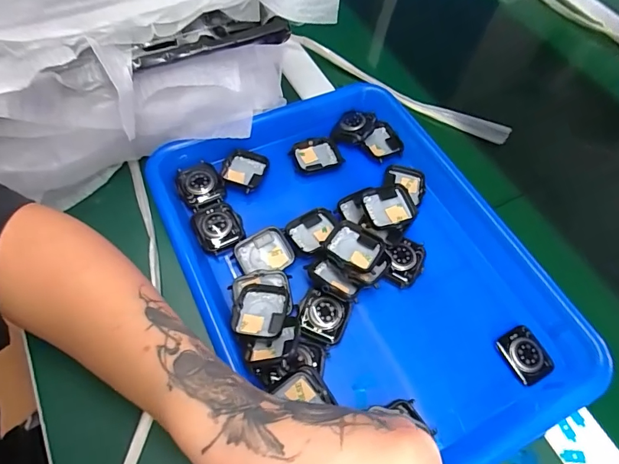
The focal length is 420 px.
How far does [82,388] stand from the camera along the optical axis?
0.280 metres

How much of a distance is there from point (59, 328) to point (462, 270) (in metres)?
0.297

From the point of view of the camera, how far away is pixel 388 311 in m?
0.331

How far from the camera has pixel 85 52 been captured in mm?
283

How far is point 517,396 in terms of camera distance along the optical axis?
0.303 metres

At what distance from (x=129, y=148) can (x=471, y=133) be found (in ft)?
1.109

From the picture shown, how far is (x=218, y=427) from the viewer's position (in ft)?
0.569

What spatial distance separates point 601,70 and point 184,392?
2.161ft

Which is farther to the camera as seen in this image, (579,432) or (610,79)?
(610,79)

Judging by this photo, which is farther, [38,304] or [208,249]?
[208,249]

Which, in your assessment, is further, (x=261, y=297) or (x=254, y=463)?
(x=261, y=297)

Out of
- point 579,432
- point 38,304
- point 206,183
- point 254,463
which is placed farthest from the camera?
point 206,183

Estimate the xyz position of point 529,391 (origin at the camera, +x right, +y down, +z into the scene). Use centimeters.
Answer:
(16.0, 11.6, 30.4)

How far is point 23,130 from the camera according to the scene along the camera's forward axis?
0.942 ft

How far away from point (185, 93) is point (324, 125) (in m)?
0.140

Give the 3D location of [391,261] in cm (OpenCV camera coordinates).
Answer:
(6.6, 2.3, 33.4)

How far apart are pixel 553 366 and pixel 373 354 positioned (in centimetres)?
13.3

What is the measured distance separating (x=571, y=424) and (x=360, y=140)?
28.3cm

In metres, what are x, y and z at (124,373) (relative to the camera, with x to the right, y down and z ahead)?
(-0.095, 0.073, 0.214)

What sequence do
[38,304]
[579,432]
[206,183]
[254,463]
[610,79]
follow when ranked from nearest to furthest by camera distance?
1. [254,463]
2. [38,304]
3. [579,432]
4. [206,183]
5. [610,79]

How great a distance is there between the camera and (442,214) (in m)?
0.381

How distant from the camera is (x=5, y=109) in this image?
25.6 cm
